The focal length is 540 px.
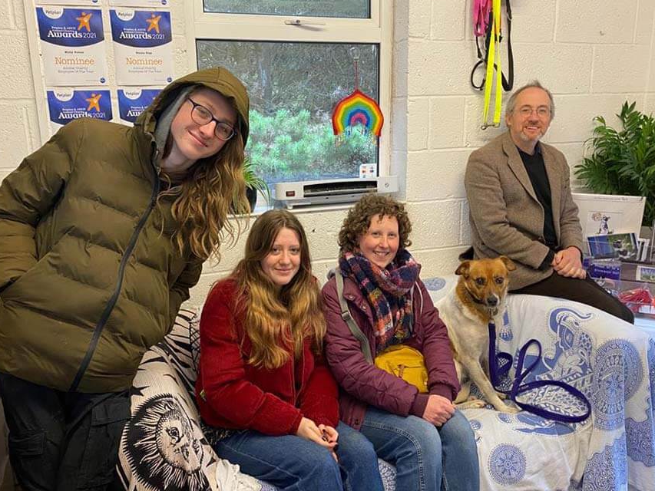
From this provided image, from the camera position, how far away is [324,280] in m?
2.46

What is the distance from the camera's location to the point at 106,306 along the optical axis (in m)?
1.28

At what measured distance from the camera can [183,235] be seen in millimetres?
1434

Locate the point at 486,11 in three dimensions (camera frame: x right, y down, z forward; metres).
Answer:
(0.71, -1.04, 2.41)

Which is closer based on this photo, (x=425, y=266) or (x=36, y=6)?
(x=36, y=6)

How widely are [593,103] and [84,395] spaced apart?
104 inches

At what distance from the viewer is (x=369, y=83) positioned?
256 centimetres

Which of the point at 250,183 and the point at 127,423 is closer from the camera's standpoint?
the point at 127,423

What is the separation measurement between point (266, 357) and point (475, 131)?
159 centimetres

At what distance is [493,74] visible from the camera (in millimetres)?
2530

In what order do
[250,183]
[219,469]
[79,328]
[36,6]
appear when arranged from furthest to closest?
[250,183] > [36,6] > [219,469] > [79,328]

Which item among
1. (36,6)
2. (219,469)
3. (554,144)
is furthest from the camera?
(554,144)

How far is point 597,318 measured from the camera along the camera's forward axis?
194cm

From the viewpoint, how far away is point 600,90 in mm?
2760

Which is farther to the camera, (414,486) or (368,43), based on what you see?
(368,43)

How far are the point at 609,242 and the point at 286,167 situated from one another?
5.18 feet

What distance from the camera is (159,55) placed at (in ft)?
6.80

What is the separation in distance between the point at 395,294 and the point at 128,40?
1.36 meters

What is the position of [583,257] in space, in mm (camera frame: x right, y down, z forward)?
(1192, 55, 2549)

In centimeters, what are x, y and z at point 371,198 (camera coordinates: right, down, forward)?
(15, -16, 188)

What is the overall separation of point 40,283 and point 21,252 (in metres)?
0.11

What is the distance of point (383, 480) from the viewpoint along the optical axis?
1.61 metres

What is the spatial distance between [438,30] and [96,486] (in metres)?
2.17
